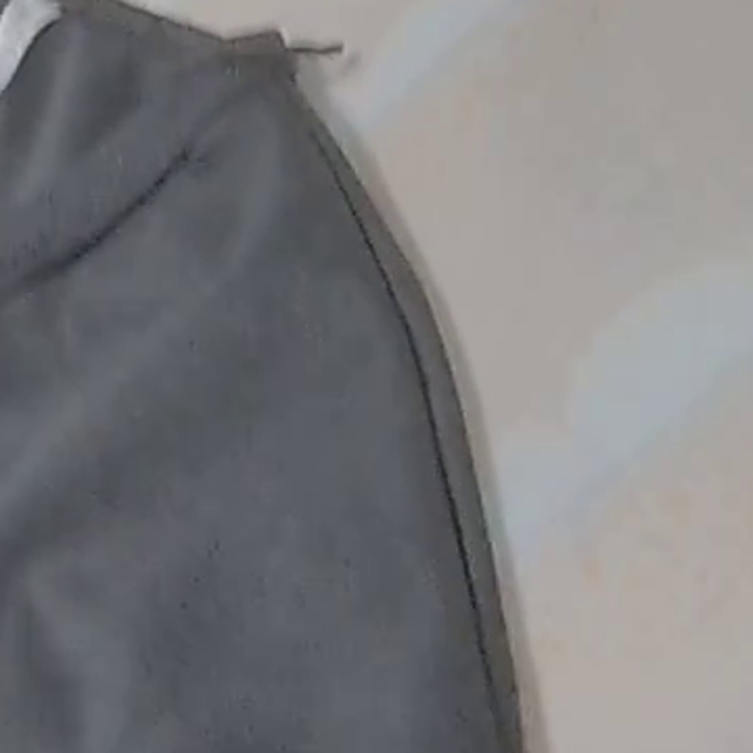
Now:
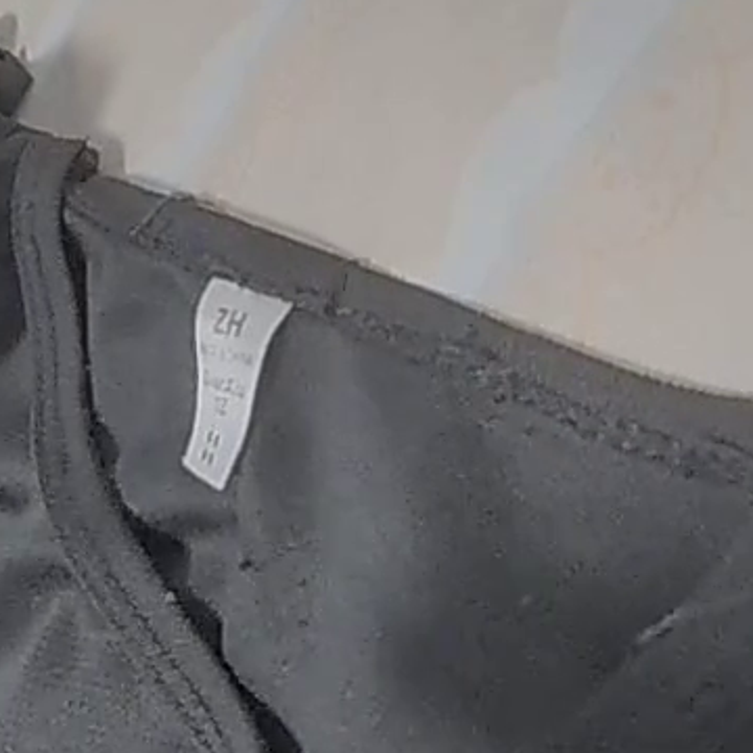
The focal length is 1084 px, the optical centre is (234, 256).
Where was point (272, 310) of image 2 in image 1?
[46, 9]
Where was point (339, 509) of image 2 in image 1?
[49, 121]
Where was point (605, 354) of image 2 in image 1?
[217, 32]
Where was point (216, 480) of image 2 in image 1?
out of view
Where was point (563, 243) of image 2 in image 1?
out of view
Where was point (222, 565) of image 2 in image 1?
out of view
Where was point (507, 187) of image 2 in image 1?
out of view
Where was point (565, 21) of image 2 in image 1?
out of view
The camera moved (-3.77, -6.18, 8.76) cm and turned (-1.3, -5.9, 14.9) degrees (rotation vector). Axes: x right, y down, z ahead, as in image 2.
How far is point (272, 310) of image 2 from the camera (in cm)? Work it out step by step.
Same point in image 1: (46, 9)
Lens distortion: small
Corrected for the turn = (46, 9) rotated by (1.3, 5.9, -14.9) degrees = (98, 29)
Shift in y = 29 - 310 = -281 px
Pixels from centre = 29 - 256 = -227 px
Depth = (focal length * move down - pixels from centre * move ahead) / shift = (1084 * (-6.18) - (-227) * 8.76) / (-281) = (-6699.12 - (-1988.52)) / (-281) = -4710.6 / (-281) = 16.8 cm
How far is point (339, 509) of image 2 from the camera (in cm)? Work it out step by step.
Same point in image 1: (49, 121)
Lens distortion: small
Corrected for the turn = (49, 121) rotated by (1.3, 5.9, -14.9) degrees = (130, 135)
Shift in y = 135 - 509 = -374 px
Pixels from centre = 135 - 256 = -121 px
Depth = (focal length * move down - pixels from centre * move ahead) / shift = (1084 * (-6.18) - (-121) * 8.76) / (-374) = (-6699.12 - (-1059.96)) / (-374) = -5639.16 / (-374) = 15.1 cm
